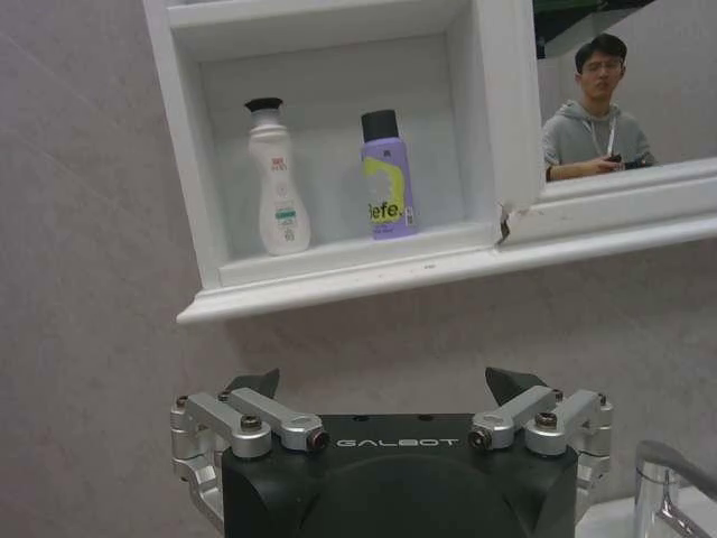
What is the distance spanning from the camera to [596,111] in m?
0.442

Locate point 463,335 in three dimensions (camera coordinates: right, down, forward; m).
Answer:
(0.126, 0.074, 0.541)

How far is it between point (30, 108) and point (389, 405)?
20.27 inches

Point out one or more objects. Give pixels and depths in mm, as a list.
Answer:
- purple shampoo bottle (388, 175): 418 mm
- white facial cleanser bottle (276, 175): 415 mm

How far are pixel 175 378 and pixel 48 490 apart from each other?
0.211 m

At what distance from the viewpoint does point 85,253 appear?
1.593 feet

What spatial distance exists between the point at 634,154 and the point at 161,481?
2.159 feet

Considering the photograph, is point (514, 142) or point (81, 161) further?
point (81, 161)

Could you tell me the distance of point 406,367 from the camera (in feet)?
1.774

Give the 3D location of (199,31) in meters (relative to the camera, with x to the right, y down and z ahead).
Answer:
(-0.142, -0.215, 0.386)

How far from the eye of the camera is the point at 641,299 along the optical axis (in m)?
0.556

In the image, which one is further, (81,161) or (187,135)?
(81,161)

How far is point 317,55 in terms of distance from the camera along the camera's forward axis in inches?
18.57

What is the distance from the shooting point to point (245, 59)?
1.523 ft

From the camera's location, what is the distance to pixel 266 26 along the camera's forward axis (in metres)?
0.397

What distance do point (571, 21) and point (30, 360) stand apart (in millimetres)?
675

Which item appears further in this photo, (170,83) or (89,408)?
(89,408)

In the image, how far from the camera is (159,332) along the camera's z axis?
1.664 feet
